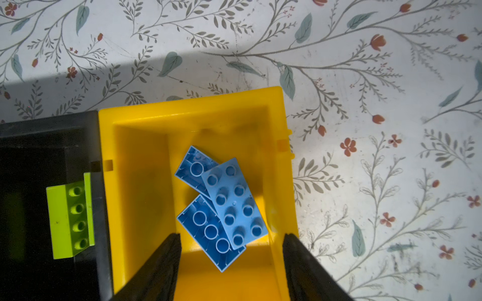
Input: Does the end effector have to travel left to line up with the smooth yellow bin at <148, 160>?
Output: yes
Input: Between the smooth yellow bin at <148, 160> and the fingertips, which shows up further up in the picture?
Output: The smooth yellow bin at <148, 160>.
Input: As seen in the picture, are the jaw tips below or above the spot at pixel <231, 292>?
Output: Above.
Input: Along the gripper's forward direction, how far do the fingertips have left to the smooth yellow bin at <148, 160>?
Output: 2.4 inches.
